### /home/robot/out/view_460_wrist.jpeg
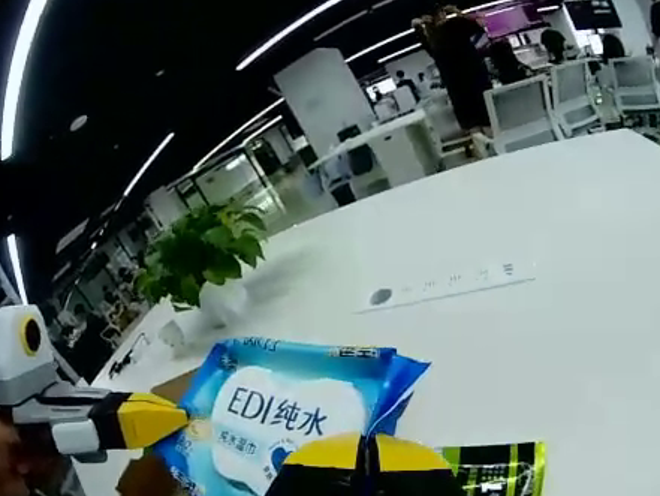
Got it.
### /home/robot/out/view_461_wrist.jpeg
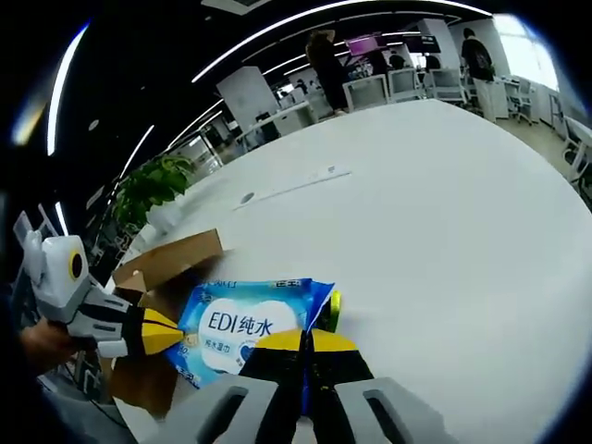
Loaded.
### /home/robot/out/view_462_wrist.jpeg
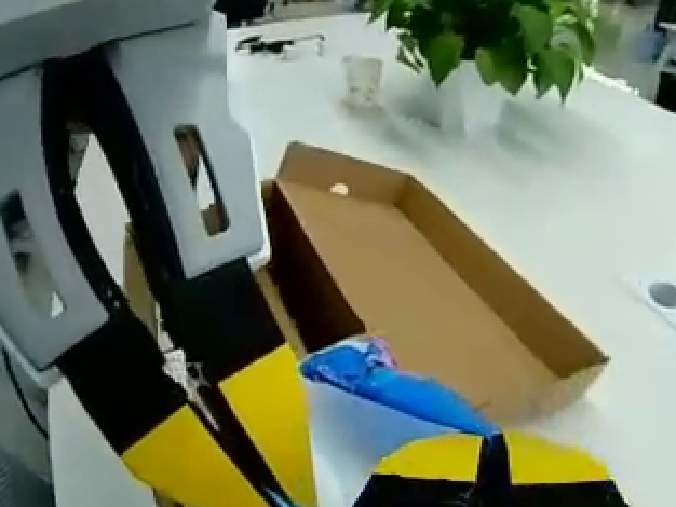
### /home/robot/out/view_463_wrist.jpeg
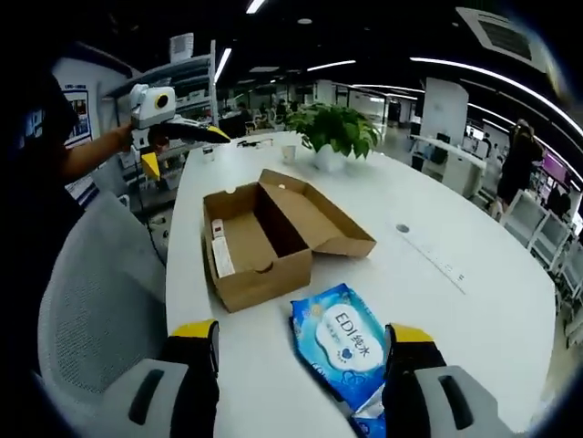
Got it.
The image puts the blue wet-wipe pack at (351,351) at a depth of 21.6 cm.
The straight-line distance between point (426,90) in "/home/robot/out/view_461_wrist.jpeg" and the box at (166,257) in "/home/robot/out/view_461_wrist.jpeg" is 314.2 cm.
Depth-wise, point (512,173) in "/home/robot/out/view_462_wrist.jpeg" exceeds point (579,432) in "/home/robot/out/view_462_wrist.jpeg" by 30.6 cm.
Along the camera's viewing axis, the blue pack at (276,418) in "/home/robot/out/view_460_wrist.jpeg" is 15.0 cm out.
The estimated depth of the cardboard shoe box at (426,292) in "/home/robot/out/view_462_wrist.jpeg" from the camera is 36.4 cm.
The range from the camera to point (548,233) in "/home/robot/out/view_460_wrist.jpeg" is 41.6 cm.
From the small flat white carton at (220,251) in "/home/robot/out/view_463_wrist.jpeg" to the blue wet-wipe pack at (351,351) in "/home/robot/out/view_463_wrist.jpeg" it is 26.4 cm.
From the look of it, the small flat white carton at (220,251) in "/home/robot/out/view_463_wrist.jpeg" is 32.0 cm from the camera.
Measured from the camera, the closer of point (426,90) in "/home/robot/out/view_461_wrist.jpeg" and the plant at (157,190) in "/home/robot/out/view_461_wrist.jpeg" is the plant at (157,190) in "/home/robot/out/view_461_wrist.jpeg".
